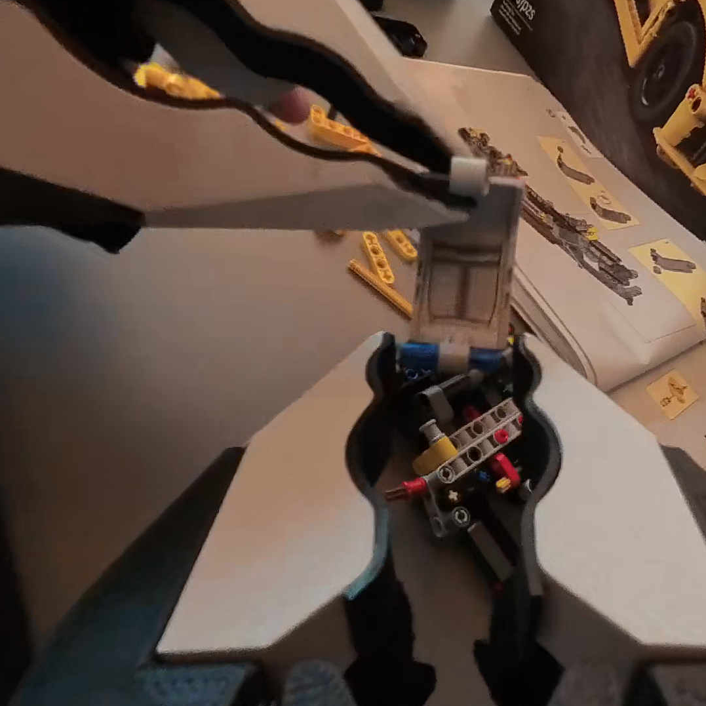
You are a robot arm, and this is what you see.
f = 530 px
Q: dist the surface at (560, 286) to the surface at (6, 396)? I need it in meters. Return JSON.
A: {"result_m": 0.257}
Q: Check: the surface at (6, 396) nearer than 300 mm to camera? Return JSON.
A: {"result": true}
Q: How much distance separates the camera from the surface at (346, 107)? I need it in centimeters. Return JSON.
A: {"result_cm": 11.5}
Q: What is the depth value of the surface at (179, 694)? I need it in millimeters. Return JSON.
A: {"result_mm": 61}
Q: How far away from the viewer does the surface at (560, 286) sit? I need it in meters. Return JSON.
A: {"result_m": 0.296}
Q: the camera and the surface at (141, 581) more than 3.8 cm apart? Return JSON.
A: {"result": true}
